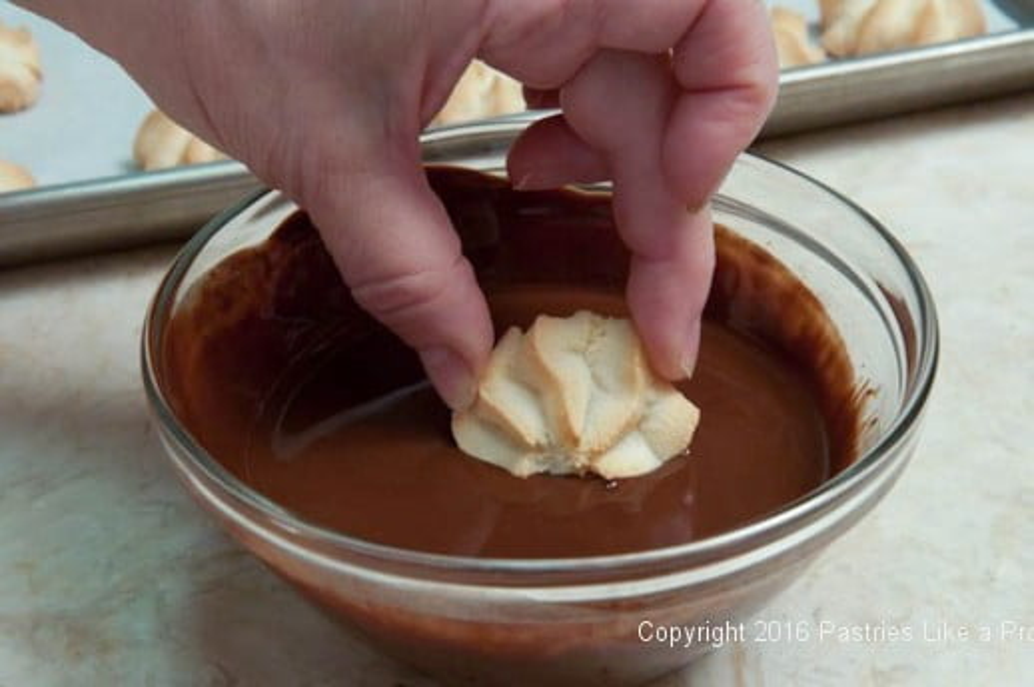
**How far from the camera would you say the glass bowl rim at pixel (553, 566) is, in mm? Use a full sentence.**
The camera sees the glass bowl rim at pixel (553, 566) at a depth of 368 mm.

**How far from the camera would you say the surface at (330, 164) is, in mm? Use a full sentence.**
The camera sees the surface at (330, 164) at a depth of 410 mm.

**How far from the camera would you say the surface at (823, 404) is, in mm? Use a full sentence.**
The camera sees the surface at (823, 404) at a depth of 463 mm.

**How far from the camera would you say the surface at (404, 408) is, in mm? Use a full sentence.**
The camera sees the surface at (404, 408) at a depth of 467 mm.

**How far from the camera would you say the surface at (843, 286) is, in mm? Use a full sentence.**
The camera sees the surface at (843, 286) at a depth of 477 mm.

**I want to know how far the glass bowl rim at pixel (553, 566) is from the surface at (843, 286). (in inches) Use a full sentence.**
The vector from the glass bowl rim at pixel (553, 566) to the surface at (843, 286) has a length of 5.4 in.

